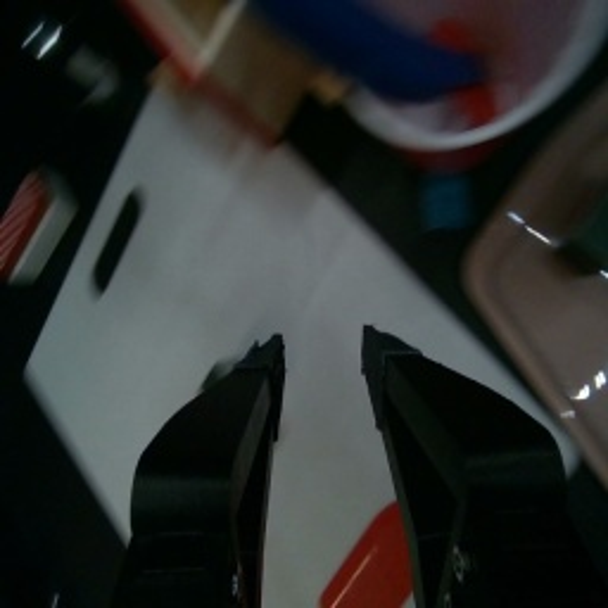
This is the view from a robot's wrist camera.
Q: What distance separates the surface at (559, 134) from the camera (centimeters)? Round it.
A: I'd say 23 cm.
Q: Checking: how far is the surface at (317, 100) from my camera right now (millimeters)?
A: 292 mm or so.
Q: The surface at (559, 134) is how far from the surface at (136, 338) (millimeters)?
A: About 353 mm.
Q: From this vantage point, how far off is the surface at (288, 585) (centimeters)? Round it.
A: 27 cm.
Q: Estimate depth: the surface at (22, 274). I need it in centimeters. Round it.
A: Roughly 42 cm.
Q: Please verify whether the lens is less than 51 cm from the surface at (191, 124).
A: Yep.
